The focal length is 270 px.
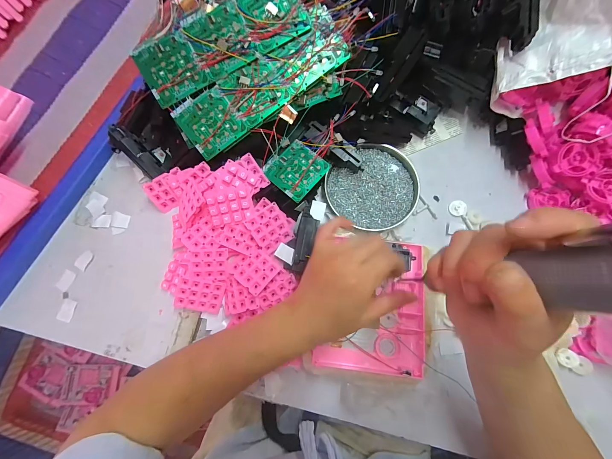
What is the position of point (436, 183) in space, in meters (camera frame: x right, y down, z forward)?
(0.205, -0.073, 0.416)

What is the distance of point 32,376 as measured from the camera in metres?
0.908

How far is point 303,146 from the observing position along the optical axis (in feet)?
1.261

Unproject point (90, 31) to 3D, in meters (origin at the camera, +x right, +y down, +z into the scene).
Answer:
(-0.367, -0.338, 0.452)

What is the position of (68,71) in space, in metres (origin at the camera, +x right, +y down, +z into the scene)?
(-0.403, -0.269, 0.449)

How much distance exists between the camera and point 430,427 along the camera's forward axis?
34.4 centimetres

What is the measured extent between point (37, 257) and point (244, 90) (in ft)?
1.310

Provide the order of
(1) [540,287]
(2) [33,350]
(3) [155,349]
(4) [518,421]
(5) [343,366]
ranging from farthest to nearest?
(2) [33,350] > (3) [155,349] > (5) [343,366] > (4) [518,421] > (1) [540,287]

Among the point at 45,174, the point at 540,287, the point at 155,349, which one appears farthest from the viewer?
the point at 45,174

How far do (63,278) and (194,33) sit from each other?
39.1 centimetres

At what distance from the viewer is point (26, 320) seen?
0.384 meters

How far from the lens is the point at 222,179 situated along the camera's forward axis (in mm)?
354

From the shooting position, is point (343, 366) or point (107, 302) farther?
point (107, 302)

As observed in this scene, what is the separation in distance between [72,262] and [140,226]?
0.112 metres

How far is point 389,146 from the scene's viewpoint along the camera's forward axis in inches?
15.93

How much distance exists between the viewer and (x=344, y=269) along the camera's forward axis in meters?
0.240

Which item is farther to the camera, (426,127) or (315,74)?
(426,127)

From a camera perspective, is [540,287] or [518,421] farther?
[518,421]

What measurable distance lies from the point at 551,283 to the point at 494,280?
2.7 centimetres

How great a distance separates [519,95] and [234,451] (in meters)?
0.650

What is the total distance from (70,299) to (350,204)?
435mm

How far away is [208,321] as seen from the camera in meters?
0.377

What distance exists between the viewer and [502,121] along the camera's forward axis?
41.3 cm
